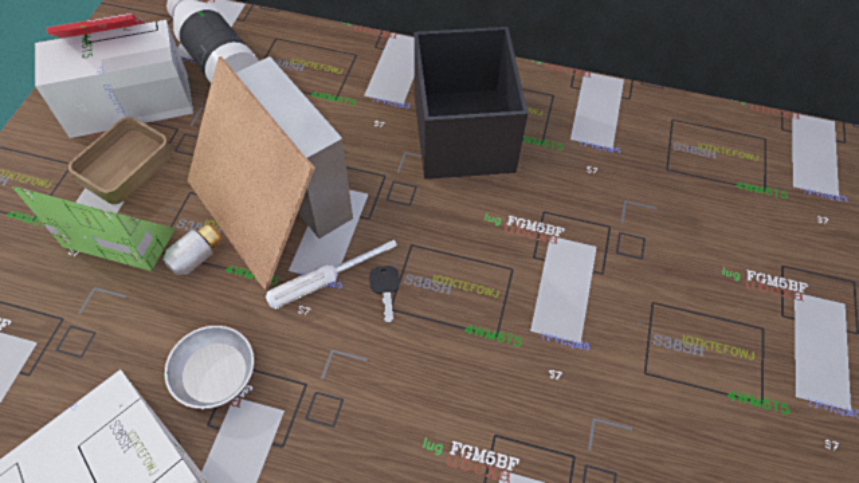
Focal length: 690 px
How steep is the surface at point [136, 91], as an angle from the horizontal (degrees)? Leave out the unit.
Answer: 90
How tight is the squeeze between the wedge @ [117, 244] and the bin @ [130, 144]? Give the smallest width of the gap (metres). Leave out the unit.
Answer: 0.007
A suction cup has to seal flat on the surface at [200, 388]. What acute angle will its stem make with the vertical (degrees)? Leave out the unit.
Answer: 0
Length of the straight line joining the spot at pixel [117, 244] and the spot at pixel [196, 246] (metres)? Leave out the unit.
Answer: 0.058
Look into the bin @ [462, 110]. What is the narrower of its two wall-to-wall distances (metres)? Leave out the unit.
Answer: 0.076
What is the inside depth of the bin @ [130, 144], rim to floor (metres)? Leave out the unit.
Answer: 0.015
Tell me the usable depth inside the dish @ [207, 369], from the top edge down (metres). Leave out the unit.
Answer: 0.013
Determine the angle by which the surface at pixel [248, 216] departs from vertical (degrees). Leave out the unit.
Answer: 29
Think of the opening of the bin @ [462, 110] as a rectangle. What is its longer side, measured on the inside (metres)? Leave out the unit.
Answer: 0.094
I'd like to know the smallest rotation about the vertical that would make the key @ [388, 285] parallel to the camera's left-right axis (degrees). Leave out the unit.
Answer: 83
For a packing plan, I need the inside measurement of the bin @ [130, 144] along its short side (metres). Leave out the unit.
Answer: 0.049
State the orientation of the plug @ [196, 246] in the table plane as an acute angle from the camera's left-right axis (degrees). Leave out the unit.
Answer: 49
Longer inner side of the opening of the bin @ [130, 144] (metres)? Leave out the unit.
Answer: 0.068
